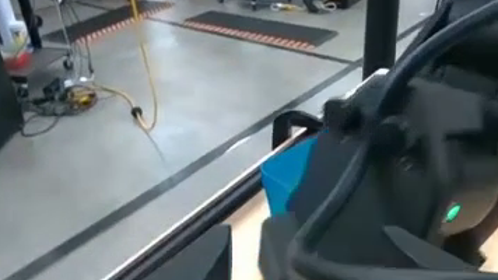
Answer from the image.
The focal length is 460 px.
[request] Distance the end effector must still advance to draw even with the blue bin at pixel x=284, y=167?
[reply] 39.0 cm
